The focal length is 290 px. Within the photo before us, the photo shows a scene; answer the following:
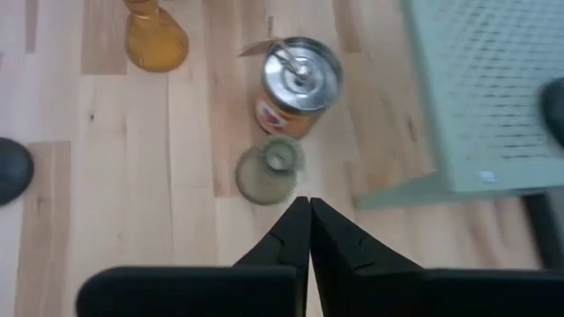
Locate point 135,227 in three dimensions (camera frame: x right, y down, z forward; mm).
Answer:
(-145, 65, 281)

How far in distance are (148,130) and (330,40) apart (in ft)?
0.829

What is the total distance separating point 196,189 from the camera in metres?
0.301

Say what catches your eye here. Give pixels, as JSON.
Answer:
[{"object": "clear glass", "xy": [269, 172]}]

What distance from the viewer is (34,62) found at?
300 mm

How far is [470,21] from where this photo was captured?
22.6cm

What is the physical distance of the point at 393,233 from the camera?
0.331m

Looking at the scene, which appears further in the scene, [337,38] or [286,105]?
[337,38]

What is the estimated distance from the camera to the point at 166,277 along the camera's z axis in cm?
3.5

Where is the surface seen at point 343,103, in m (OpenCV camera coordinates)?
(0.075, -0.072, 0.361)

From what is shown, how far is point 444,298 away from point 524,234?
446 mm

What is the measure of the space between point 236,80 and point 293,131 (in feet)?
0.323

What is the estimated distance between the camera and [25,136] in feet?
0.923

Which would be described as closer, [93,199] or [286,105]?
[286,105]

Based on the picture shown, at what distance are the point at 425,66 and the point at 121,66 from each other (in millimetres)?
305

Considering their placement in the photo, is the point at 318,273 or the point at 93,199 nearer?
the point at 318,273

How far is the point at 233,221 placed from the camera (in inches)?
11.83

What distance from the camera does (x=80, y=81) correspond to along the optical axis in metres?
0.305
